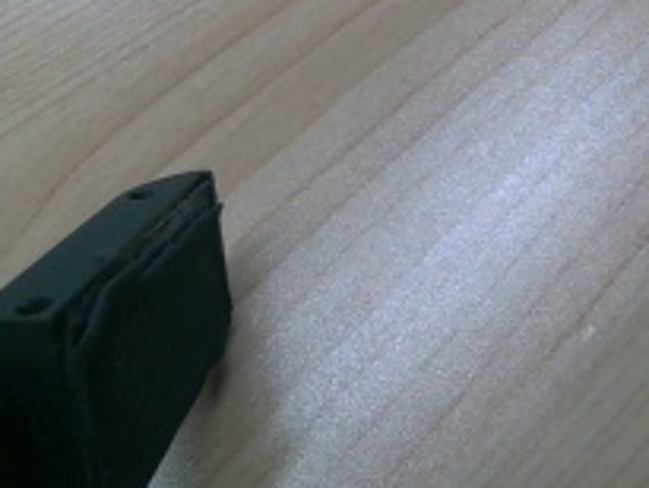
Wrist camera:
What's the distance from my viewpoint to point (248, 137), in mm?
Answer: 120
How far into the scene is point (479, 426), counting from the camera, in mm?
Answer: 96
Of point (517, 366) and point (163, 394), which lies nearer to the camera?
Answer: point (163, 394)
